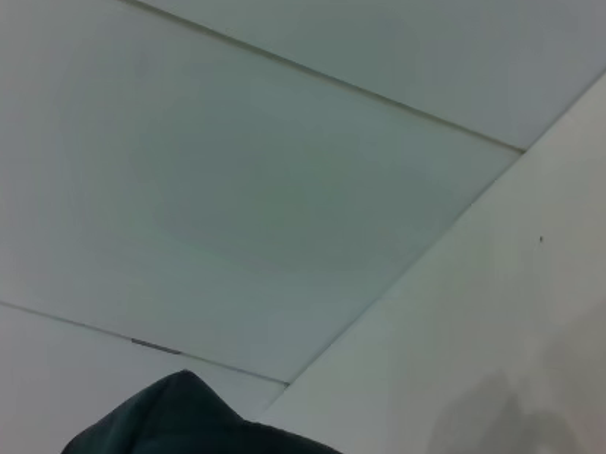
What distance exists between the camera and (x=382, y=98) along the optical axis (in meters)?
0.495

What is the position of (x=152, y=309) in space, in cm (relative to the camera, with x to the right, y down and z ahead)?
(-12.2, 6.7, 72.1)

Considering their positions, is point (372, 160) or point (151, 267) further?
point (151, 267)

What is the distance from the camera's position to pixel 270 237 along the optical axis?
62.1 cm

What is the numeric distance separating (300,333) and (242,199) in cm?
18.2

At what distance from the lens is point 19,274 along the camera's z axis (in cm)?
69.8

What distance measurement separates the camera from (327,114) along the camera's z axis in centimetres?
51.1

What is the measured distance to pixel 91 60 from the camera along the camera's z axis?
0.496 m

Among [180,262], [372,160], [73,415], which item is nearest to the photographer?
[372,160]

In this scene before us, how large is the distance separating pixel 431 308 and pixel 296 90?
17.3 centimetres

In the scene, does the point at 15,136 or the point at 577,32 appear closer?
the point at 577,32

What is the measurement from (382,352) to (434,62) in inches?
9.39

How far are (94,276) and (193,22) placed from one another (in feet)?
0.940

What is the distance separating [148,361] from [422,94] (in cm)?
42.1

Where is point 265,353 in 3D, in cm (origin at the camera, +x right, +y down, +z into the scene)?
(-3.2, 10.9, 76.5)

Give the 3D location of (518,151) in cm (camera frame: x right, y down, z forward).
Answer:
(12.6, -4.4, 51.8)

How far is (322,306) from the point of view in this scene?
693 mm

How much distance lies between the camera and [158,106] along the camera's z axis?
52.1cm

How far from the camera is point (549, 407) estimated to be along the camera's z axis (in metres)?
0.399

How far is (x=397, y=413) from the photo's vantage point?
1.844ft

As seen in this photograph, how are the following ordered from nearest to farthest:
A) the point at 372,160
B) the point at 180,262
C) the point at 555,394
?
the point at 555,394, the point at 372,160, the point at 180,262

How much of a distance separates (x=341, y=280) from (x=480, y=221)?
0.144 metres
